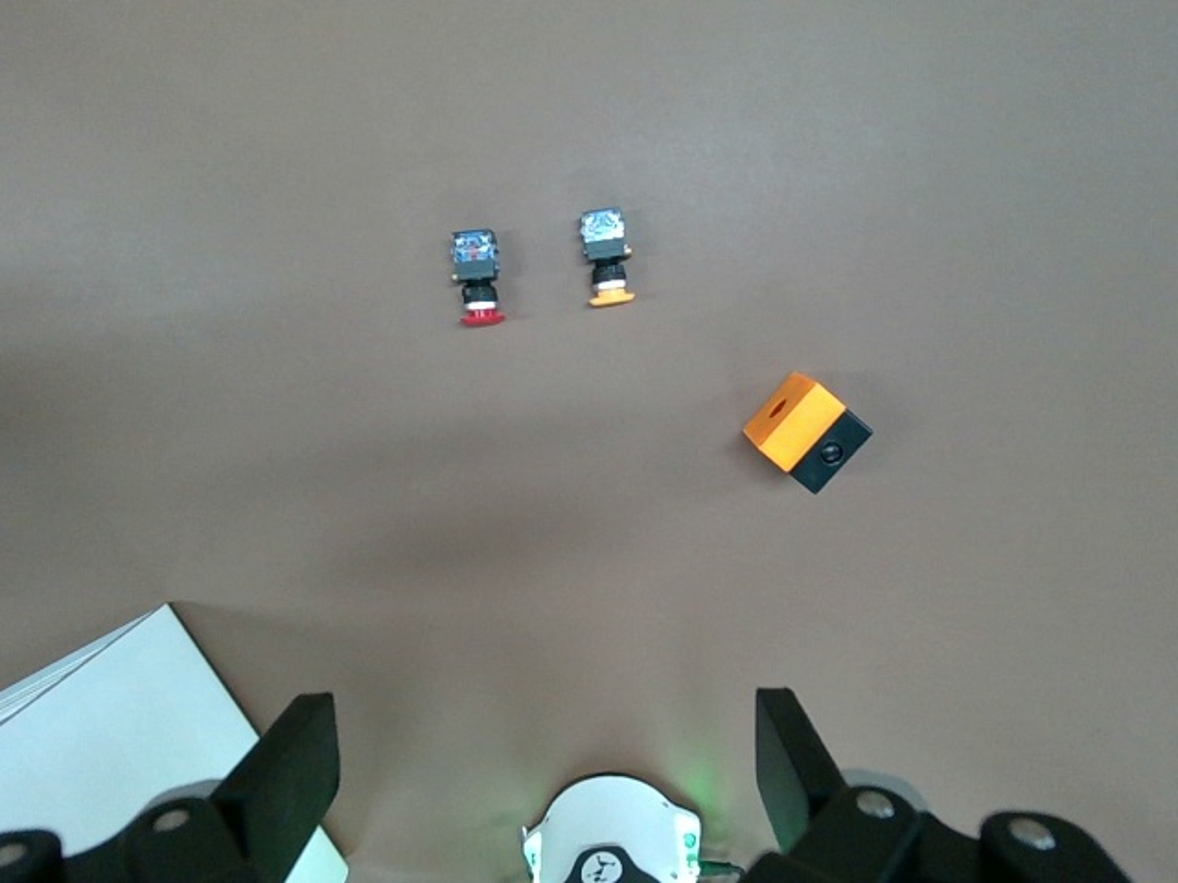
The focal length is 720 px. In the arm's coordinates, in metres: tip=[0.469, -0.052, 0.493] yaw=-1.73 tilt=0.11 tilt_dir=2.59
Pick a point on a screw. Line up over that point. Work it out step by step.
Screw: pixel (1024, 828)
Where the gripper would land: (598, 392)
Offset right in the picture: about 0.073 m
Offset up in the picture: about 0.021 m (as if seen from straight overhead; perspective puts the point's pixel below the landing spot)
Picture right, in the arm's axes = (cos(yaw), sin(yaw)) = (cos(-1.73), sin(-1.73)) = (-0.159, -0.987)
Picture up, in the arm's axes = (-sin(yaw), cos(yaw)) = (0.987, -0.159)
Move = offset right * picture right + offset up * picture up = 0.073 * (-0.159, -0.987) + 0.021 * (0.987, -0.159) = (0.009, -0.075) m
Goal = tip + move = (0.469, -0.052) + (0.009, -0.075) = (0.478, -0.127) m
Length of the move = sqrt(0.009^2 + (-0.075)^2) = 0.076 m
Already lined up (within 0.02 m)? 0.076 >= 0.02, so no
